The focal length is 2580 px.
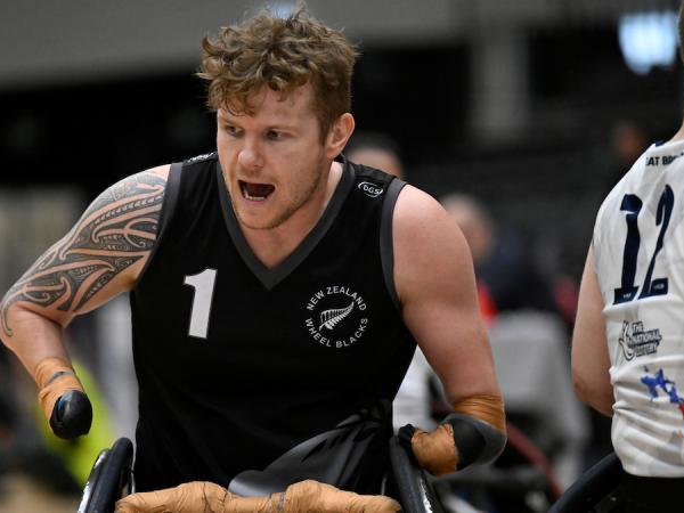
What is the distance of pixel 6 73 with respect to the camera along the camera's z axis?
110ft

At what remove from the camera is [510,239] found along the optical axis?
14498 mm

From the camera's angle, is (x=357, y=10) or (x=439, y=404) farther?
(x=357, y=10)

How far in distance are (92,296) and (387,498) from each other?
1.07m

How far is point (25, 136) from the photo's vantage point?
36.4m

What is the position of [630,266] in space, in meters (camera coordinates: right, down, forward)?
(0.58, 0.02, 5.19)

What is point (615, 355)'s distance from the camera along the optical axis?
527cm

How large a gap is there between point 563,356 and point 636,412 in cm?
751

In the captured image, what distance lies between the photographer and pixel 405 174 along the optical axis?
23.8 metres

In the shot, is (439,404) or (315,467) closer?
(315,467)

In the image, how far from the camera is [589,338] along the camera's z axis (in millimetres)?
5585

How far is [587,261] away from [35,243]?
31.1 meters

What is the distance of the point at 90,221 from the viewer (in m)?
6.17

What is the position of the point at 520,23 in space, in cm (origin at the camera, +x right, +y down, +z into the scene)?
(187, -244, 2709)

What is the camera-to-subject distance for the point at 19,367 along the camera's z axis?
23.4 metres

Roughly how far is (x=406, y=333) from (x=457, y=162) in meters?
17.0

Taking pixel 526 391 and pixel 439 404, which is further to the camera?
pixel 526 391

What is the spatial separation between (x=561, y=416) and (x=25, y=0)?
2175 centimetres

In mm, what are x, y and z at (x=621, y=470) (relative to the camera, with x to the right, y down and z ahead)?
(584, 446, 5394)

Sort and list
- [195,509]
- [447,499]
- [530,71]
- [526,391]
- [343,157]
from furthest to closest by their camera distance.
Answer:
[530,71], [526,391], [447,499], [343,157], [195,509]

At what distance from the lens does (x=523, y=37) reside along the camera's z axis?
2770 cm

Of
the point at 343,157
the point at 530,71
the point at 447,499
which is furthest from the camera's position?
the point at 530,71

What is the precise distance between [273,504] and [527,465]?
3769mm
